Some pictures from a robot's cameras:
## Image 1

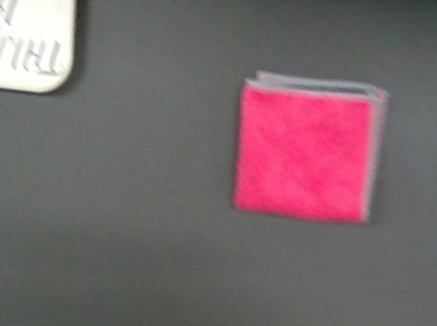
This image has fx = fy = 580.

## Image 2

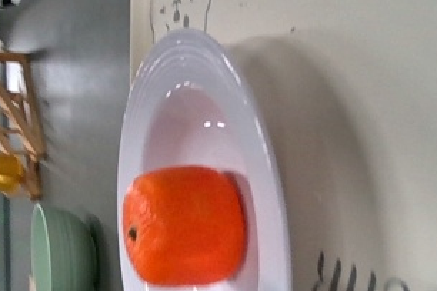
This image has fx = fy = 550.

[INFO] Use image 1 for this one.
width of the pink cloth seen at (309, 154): 122 mm
